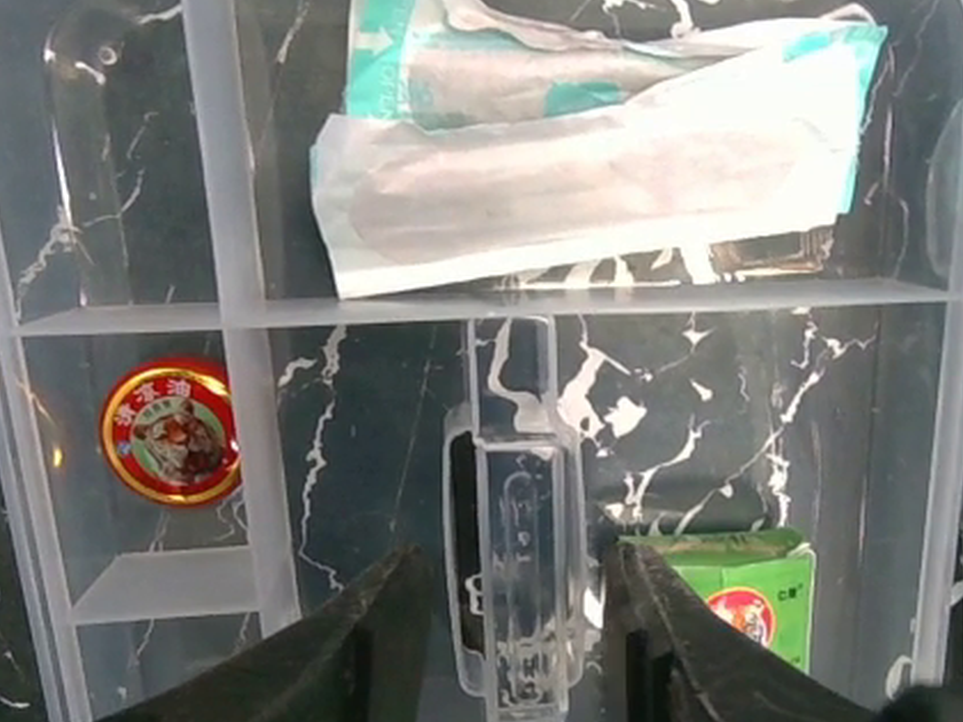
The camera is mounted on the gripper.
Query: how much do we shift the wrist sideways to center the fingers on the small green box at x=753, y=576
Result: About 4.2 cm right.
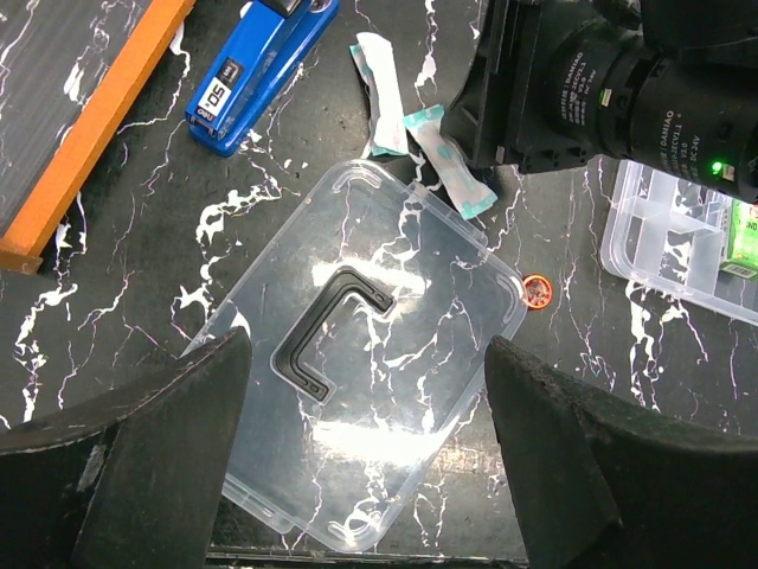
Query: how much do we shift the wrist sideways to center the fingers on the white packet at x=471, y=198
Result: About 7.4 cm right.
